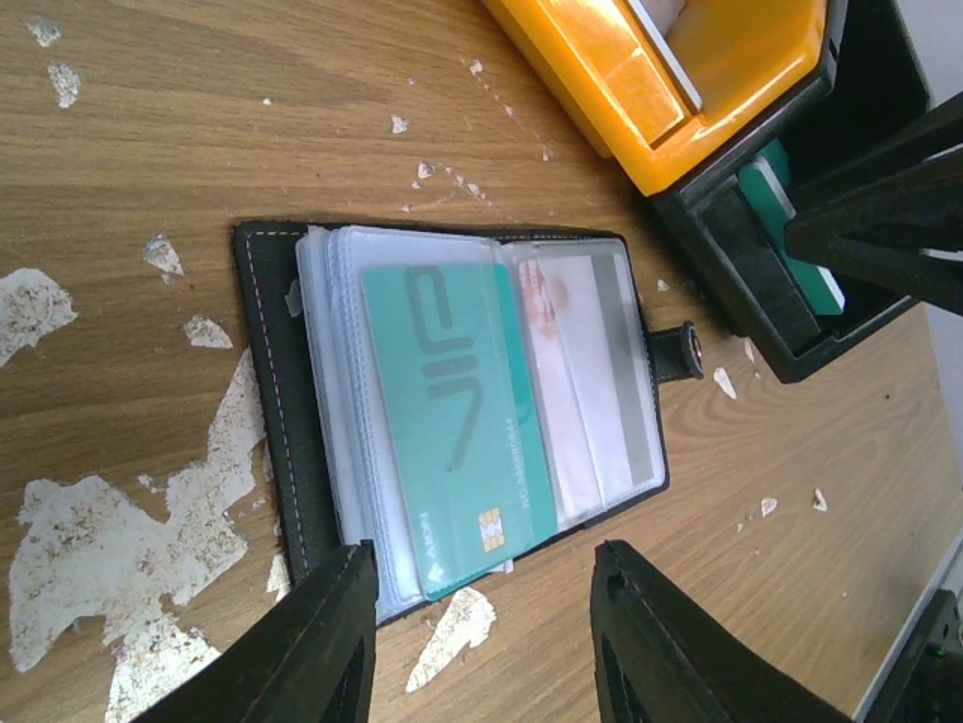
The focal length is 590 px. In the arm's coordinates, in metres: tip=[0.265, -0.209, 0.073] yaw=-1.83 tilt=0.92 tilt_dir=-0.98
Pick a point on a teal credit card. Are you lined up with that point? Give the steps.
Teal credit card: at (449, 347)
Spot straight below the gripper: (318, 551)
Error right in the image: about 0.031 m
Error up in the image: about 0.052 m
Image right, in the arm's axes = (cos(yaw), sin(yaw)) = (cos(-1.83), sin(-1.83)) = (-0.256, -0.967)
Image up, in the arm's axes = (-sin(yaw), cos(yaw)) = (0.967, -0.256)
Move = error right * image right + error up * image up = 0.031 * (-0.256, -0.967) + 0.052 * (0.967, -0.256) = (0.042, -0.043) m
Target = tip + move = (0.265, -0.209) + (0.042, -0.043) = (0.307, -0.252) m
Distance to move = sqrt(0.042^2 + (-0.043)^2) = 0.060 m
Lined up (within 0.02 m)? 0.060 >= 0.02, so no
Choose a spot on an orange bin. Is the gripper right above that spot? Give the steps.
Orange bin: at (744, 51)
Spot straight below the gripper: (318, 551)
Error right in the image: about 0.126 m
Error up in the image: about 0.165 m
Image right, in the arm's axes = (cos(yaw), sin(yaw)) = (cos(-1.83), sin(-1.83)) = (-0.256, -0.967)
Image up, in the arm's axes = (-sin(yaw), cos(yaw)) = (0.967, -0.256)
Move = error right * image right + error up * image up = 0.126 * (-0.256, -0.967) + 0.165 * (0.967, -0.256) = (0.127, -0.164) m
Target = tip + move = (0.265, -0.209) + (0.127, -0.164) = (0.392, -0.373) m
Distance to move = sqrt(0.127^2 + (-0.164)^2) = 0.207 m
Lined up (within 0.02 m)? 0.207 >= 0.02, so no
